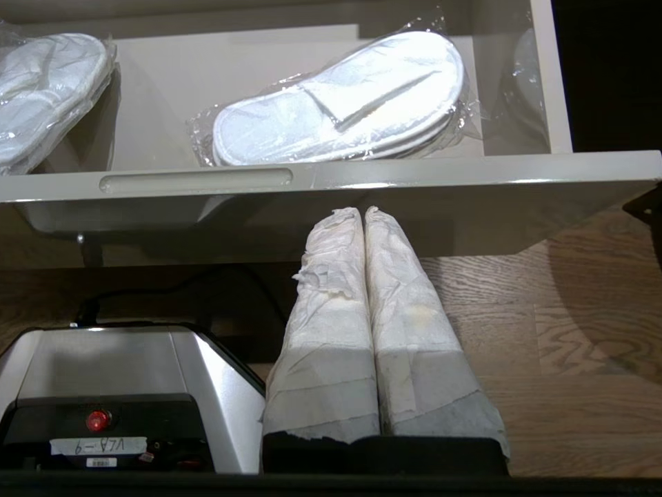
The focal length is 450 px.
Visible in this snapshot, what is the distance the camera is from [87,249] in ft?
1.242

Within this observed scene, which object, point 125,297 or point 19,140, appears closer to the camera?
point 19,140

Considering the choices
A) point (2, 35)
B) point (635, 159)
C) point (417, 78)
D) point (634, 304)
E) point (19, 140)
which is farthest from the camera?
point (634, 304)

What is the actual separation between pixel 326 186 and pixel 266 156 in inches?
7.89

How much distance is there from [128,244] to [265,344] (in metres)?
0.502

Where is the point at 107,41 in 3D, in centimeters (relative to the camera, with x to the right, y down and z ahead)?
(-27.0, -24.9, 52.9)

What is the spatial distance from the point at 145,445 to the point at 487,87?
58.6 centimetres

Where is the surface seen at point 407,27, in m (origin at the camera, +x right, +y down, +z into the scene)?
(0.087, -0.252, 0.510)

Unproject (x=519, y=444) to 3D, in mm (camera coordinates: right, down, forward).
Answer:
(324, 338, 764)

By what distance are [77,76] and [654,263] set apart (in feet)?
3.109

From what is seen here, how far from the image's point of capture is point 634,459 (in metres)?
0.759

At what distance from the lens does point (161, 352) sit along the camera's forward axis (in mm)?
583

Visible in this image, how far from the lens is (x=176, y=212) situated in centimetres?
29.5

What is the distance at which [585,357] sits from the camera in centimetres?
78.5

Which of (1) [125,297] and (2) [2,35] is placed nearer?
(2) [2,35]

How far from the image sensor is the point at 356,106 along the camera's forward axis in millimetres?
440

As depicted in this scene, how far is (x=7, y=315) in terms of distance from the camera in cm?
86.0

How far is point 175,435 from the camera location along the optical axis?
22.14 inches

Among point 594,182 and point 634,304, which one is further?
point 634,304

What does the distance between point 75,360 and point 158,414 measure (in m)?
0.137

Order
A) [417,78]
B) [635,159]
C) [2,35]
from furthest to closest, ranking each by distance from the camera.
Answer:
[2,35] → [417,78] → [635,159]

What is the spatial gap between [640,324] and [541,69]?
2.206 feet

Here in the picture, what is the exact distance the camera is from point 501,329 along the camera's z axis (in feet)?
2.621
